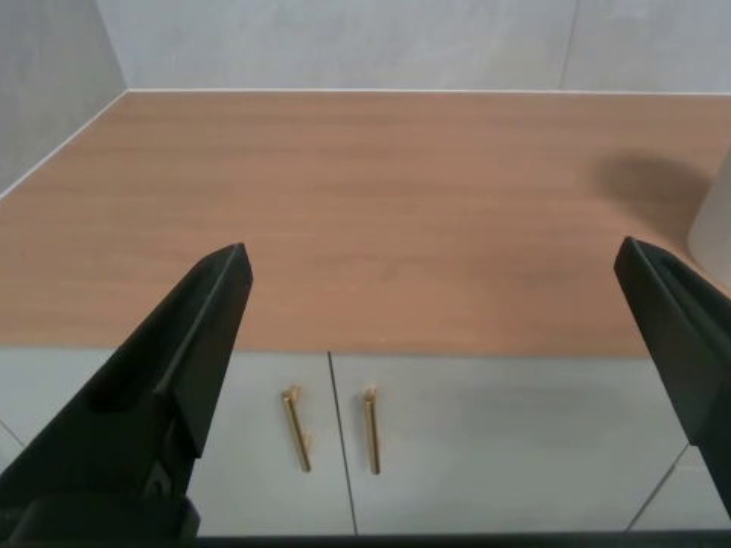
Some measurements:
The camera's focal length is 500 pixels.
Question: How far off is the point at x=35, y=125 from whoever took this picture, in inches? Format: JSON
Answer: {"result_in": 27.8}

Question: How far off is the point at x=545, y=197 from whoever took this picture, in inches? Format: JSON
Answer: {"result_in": 23.9}

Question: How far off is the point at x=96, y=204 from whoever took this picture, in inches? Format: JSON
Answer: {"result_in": 24.7}

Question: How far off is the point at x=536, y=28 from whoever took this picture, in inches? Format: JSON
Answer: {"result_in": 31.9}

